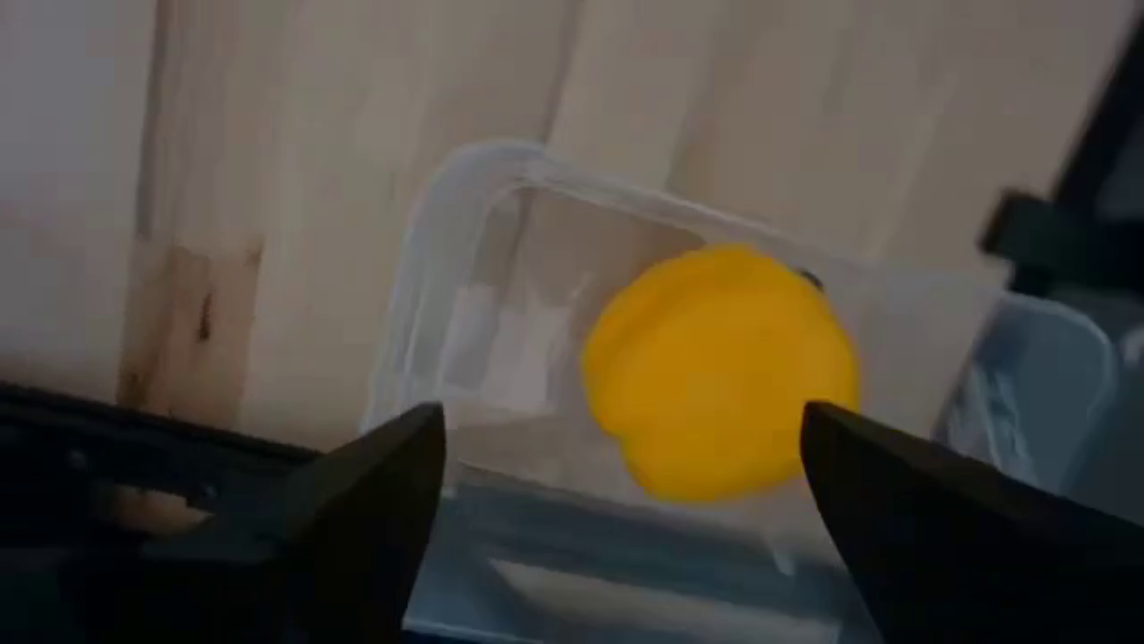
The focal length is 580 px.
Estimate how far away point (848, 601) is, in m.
0.251
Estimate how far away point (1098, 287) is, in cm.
23.9
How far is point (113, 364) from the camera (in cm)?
22.4
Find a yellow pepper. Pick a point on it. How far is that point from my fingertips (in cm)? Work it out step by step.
Where the fingertips would meet: at (630, 428), depth ≈ 11.0 cm
Yellow pepper: at (717, 365), depth ≈ 16.9 cm
Forward = object depth − fingertip depth = 16.9 − 11.0 = 5.9 cm
Right of the fingertips ≈ 3.1 cm
Down from the fingertips ≈ -0.8 cm
Straight-line distance = √(forward² + right² + down²) = √(5.9² + 3.1² + (-0.8)²) = 6.7 cm
